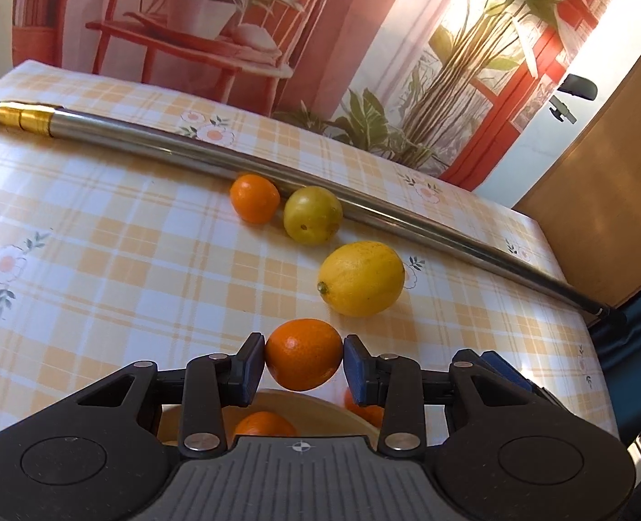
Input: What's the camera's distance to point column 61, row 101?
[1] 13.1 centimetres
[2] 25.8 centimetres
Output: 2
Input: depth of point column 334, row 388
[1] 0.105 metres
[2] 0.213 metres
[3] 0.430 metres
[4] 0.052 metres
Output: 2
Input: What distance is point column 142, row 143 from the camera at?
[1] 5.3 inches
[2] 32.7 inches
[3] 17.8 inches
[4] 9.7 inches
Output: 4
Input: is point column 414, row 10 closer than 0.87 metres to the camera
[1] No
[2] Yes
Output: 2
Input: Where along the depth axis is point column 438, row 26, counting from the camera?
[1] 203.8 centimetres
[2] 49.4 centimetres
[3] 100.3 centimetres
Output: 2
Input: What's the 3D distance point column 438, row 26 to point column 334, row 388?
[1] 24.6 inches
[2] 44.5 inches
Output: 1
